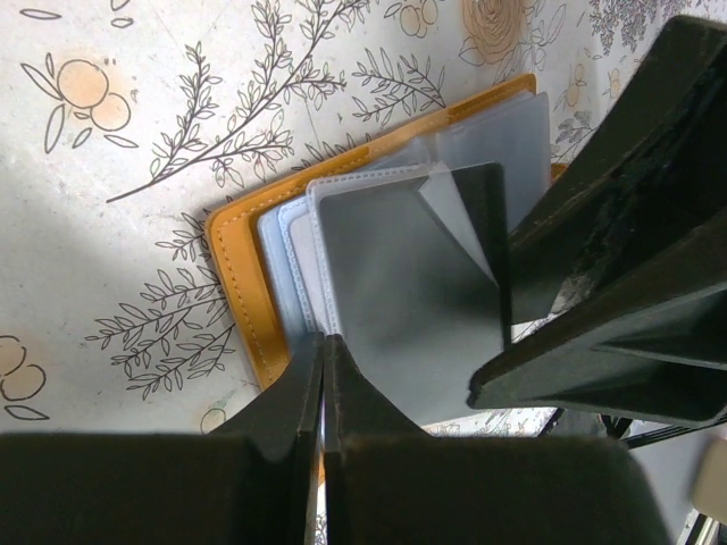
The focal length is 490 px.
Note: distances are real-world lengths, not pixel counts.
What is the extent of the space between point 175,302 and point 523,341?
0.094 m

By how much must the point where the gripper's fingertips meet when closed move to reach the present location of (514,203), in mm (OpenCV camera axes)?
(66, -45, 32)

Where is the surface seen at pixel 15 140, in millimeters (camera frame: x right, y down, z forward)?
(-70, -27, 93)

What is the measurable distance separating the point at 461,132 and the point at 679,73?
0.063m

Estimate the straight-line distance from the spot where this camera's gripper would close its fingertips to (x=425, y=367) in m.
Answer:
0.033

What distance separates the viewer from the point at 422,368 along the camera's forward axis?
0.155 m

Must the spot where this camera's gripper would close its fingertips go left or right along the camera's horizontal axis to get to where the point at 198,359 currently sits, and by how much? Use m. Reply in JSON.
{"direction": "left", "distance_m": 0.034}

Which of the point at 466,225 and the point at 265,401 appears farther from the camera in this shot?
the point at 466,225

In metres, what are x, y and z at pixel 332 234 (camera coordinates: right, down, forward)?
(-0.009, -0.010, 0.131)

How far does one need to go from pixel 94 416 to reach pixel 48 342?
0.023 metres

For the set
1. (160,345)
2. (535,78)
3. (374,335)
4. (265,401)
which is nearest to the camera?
(265,401)

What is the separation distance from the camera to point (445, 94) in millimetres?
179

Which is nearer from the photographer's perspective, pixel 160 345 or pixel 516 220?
pixel 160 345

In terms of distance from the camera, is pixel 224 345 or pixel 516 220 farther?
pixel 516 220

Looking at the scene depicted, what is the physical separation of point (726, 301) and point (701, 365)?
2.0cm

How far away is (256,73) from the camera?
0.127 meters

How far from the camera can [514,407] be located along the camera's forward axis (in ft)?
0.468

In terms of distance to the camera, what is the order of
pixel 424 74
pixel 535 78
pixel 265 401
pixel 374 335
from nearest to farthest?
pixel 265 401 < pixel 374 335 < pixel 424 74 < pixel 535 78

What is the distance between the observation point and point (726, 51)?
14.1cm

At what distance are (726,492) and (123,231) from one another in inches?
30.53

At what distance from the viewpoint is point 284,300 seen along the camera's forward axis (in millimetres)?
135

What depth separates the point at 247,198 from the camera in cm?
12.8

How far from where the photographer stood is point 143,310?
0.388ft

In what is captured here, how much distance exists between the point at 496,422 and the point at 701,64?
180mm

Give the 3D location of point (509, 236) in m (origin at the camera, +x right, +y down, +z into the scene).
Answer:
(0.045, -0.011, 0.157)

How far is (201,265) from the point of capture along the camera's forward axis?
0.127 meters

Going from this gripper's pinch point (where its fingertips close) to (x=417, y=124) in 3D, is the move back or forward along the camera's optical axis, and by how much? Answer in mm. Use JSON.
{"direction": "forward", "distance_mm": 23}
